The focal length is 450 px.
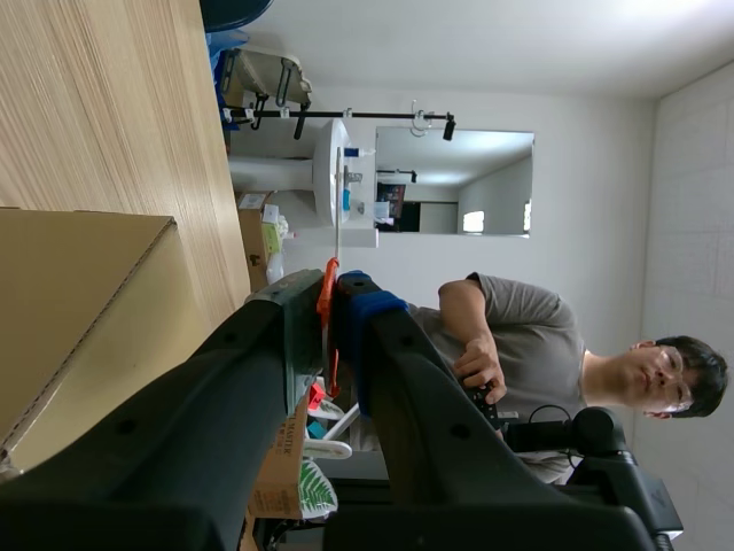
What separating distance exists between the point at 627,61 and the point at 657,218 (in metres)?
0.908

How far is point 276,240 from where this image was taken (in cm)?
208.4

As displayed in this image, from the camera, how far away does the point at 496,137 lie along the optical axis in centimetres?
258.0

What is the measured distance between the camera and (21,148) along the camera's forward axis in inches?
8.72

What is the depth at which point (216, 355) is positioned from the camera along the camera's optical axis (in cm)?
8.2

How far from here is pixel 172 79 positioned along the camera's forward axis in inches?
15.05

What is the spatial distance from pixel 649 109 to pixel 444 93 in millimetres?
1178

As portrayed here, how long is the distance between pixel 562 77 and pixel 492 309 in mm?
1844

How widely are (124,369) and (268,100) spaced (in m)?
2.334

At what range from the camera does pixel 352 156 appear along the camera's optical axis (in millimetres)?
2523

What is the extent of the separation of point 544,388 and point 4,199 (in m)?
1.038

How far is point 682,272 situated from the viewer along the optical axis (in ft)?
7.581

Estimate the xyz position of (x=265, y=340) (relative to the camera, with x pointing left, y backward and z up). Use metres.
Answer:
(0.022, -0.092, -0.014)

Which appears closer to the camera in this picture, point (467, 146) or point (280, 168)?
point (280, 168)

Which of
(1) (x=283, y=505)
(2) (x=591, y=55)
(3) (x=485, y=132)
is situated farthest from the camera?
(3) (x=485, y=132)

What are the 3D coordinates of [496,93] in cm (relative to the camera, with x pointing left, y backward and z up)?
(-69.6, -254.1, 102.1)

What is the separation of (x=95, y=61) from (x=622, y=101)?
2.886m

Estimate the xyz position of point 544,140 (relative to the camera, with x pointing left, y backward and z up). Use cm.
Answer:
(-98.2, -257.3, 76.3)

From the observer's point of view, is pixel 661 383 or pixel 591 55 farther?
pixel 591 55

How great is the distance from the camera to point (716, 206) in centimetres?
210.6

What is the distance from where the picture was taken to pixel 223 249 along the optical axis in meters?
0.532

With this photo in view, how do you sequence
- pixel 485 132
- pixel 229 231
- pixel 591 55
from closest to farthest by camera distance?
pixel 229 231 < pixel 591 55 < pixel 485 132

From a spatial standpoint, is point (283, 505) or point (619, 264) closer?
point (283, 505)
